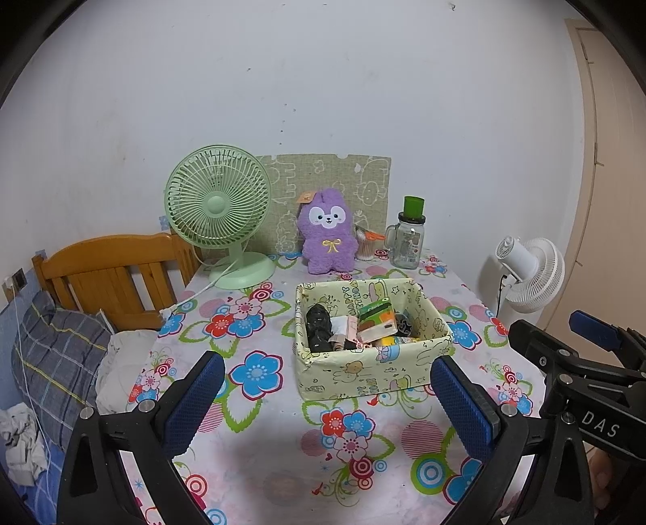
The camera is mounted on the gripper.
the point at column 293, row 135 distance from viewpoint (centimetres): 56.3
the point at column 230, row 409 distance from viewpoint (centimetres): 29.2
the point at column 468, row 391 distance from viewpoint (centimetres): 7.8
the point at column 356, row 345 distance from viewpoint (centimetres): 33.3
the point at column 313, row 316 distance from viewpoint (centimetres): 36.7
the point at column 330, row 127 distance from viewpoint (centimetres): 56.2
